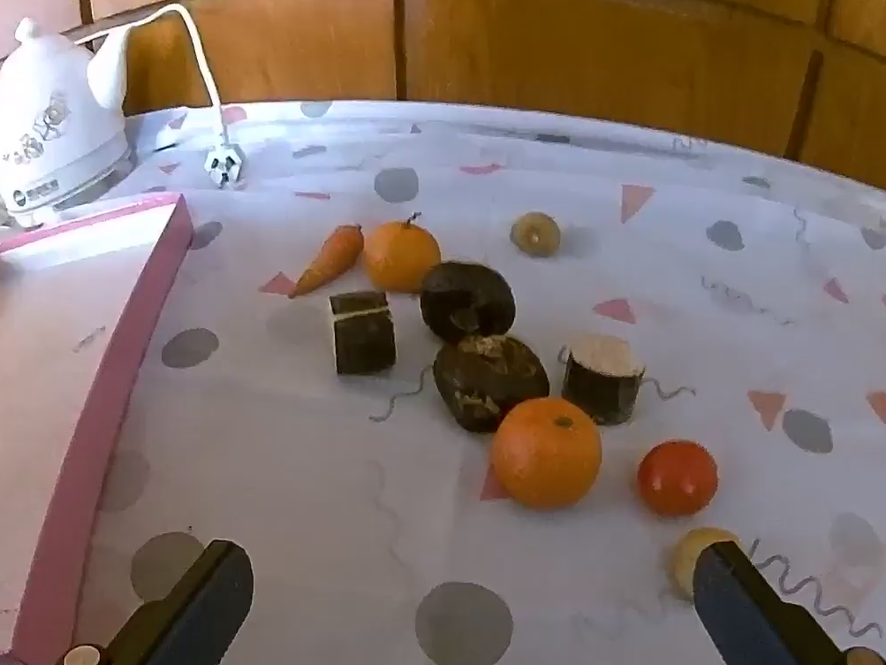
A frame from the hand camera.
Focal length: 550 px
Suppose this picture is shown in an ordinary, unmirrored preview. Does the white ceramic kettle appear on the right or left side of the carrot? Left.
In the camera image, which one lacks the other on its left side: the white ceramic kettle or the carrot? The white ceramic kettle.
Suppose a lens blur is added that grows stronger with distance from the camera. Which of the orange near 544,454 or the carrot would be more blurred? The carrot.
